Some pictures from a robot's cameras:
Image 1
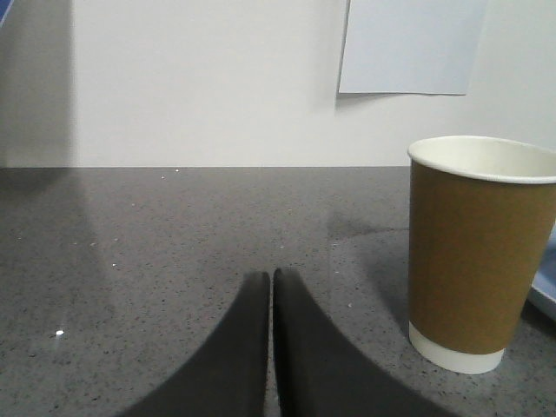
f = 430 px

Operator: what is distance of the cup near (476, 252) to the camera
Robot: Estimated at 231 millimetres.
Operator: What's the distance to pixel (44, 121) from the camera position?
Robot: I'd estimate 625 millimetres.
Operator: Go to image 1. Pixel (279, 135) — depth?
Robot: It's 658 millimetres away.
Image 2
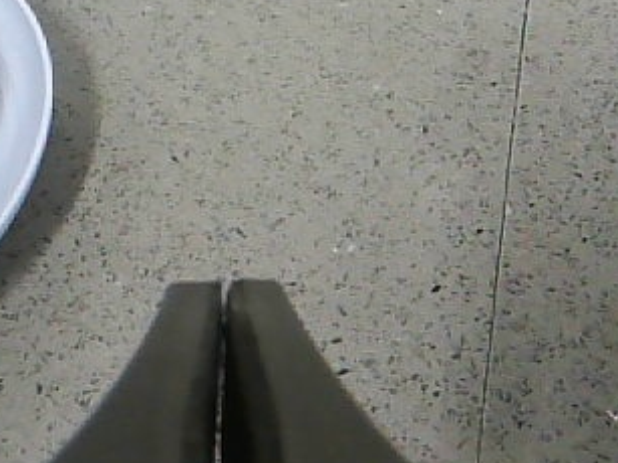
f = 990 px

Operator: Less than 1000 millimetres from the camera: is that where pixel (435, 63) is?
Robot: yes
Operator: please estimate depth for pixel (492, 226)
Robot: Roughly 357 millimetres.
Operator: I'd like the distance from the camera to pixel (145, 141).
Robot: The depth is 377 millimetres.
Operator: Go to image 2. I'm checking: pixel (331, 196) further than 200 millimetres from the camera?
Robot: yes
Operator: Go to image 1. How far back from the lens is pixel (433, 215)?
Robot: Its depth is about 240 millimetres.
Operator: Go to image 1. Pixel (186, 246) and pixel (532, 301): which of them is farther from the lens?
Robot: It's pixel (186, 246).
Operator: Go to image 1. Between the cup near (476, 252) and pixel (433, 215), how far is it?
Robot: 29 millimetres
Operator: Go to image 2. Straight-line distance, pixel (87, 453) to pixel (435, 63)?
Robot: My estimate is 339 millimetres.
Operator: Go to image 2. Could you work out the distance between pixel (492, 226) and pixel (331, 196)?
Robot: Somewhere around 57 millimetres.
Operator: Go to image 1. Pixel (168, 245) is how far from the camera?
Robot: It's about 413 millimetres away.
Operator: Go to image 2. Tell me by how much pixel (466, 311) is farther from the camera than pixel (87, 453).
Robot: Around 256 millimetres deeper.
